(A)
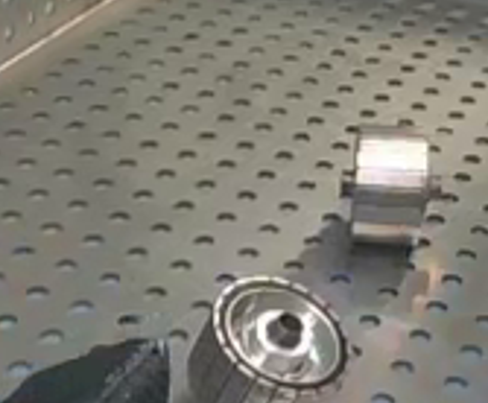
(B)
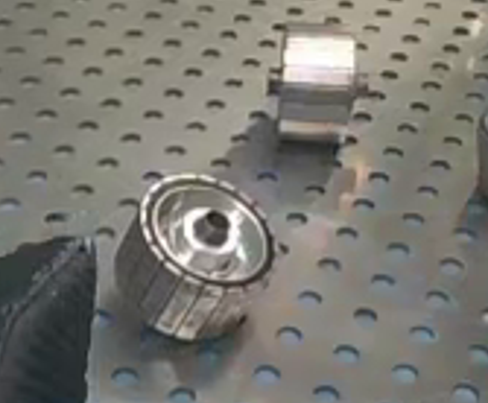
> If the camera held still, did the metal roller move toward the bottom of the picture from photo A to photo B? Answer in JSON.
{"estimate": "no"}
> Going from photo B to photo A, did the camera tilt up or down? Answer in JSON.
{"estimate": "up"}
